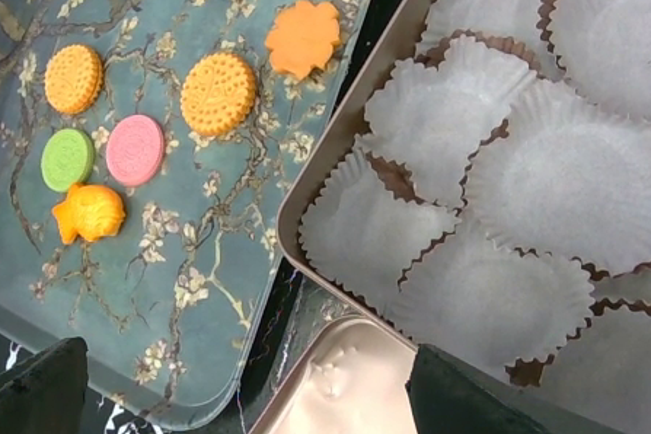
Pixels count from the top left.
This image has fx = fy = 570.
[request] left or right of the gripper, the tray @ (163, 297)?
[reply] left
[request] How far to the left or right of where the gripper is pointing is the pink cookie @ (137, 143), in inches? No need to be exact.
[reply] left by 3 in
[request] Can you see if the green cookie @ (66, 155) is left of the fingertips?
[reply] yes
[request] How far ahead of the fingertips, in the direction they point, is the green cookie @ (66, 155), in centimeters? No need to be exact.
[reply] approx. 23 cm
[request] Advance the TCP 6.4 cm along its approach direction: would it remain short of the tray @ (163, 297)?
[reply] yes
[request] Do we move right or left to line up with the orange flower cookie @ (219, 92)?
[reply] left
